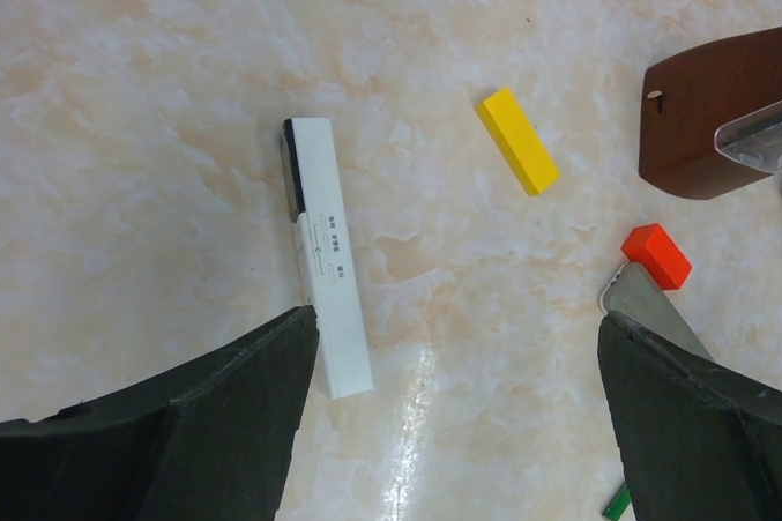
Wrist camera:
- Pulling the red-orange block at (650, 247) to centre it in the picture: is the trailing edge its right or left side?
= right
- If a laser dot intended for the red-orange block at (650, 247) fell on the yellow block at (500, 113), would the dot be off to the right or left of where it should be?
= left
